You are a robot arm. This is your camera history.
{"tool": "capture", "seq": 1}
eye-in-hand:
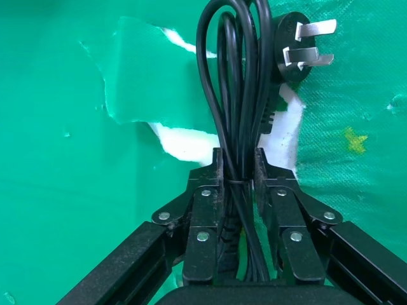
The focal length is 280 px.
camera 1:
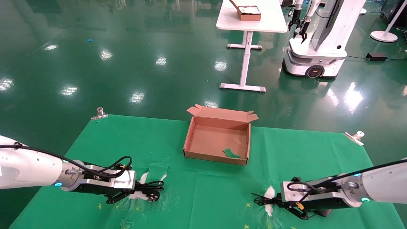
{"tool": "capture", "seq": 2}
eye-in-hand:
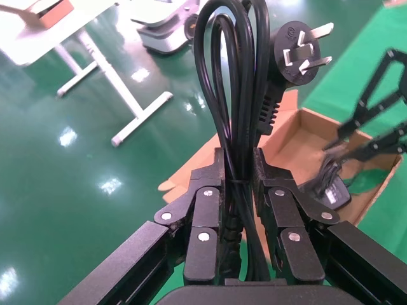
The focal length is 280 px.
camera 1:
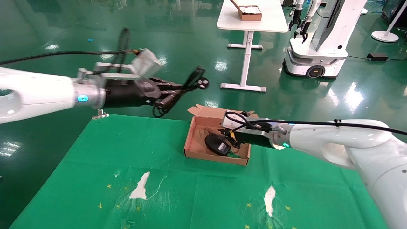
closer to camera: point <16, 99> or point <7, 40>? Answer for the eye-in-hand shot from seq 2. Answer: Point <7, 40>
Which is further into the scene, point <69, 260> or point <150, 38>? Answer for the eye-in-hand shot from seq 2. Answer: Point <150, 38>
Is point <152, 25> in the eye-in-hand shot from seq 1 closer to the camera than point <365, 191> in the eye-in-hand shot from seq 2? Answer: Yes
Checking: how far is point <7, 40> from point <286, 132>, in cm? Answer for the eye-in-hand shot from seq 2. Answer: 145.6 centimeters
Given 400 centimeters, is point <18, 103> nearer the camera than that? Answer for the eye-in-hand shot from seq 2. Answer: Yes
